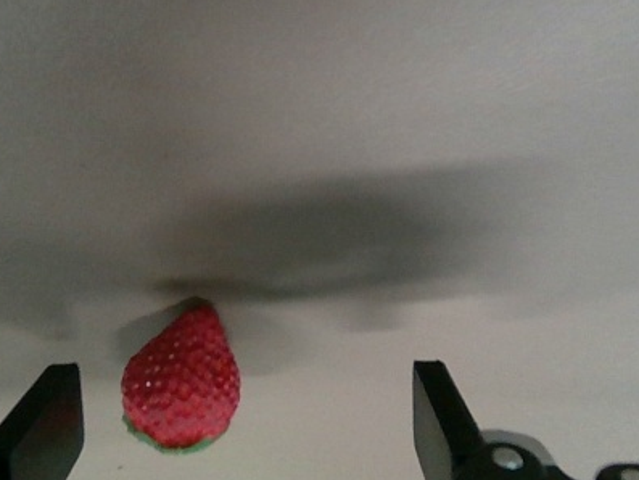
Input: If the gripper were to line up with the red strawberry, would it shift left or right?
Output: left
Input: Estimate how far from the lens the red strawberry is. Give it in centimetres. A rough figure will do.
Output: ~16 cm
